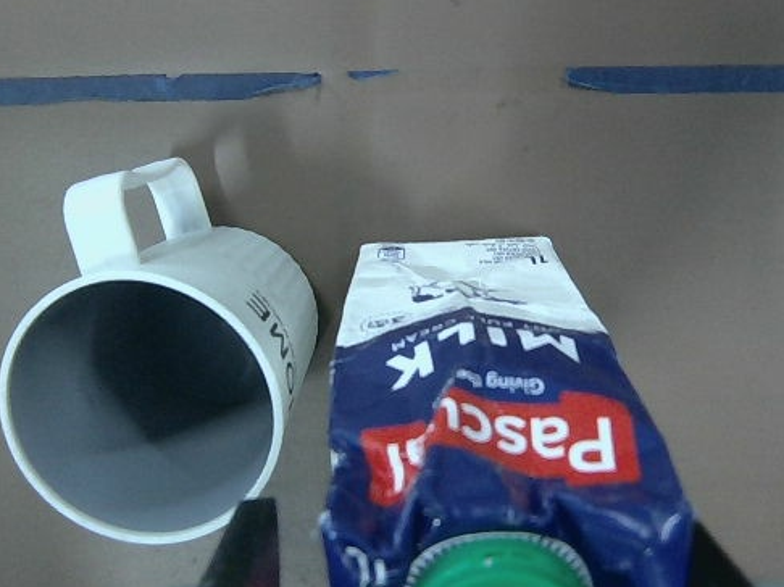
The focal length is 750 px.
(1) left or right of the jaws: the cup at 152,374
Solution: left
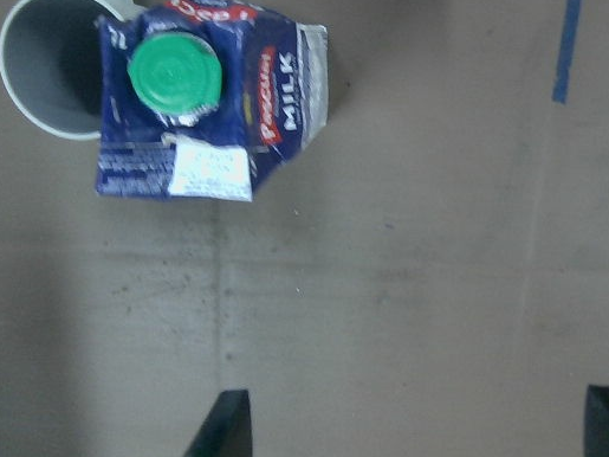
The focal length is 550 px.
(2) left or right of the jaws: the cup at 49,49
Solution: left
